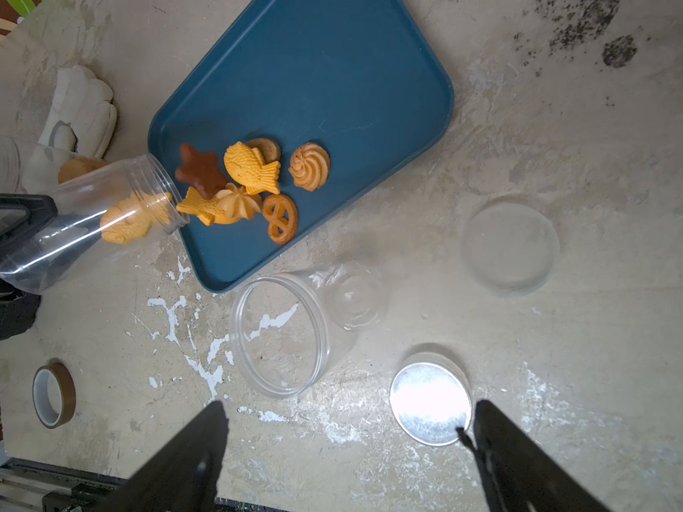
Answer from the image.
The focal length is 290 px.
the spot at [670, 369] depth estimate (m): 0.181
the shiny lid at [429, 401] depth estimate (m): 0.232
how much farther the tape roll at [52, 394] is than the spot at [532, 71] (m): 0.272
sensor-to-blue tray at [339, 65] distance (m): 0.264
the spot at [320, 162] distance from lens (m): 0.264
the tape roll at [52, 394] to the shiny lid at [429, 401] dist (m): 0.603
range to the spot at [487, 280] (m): 0.222
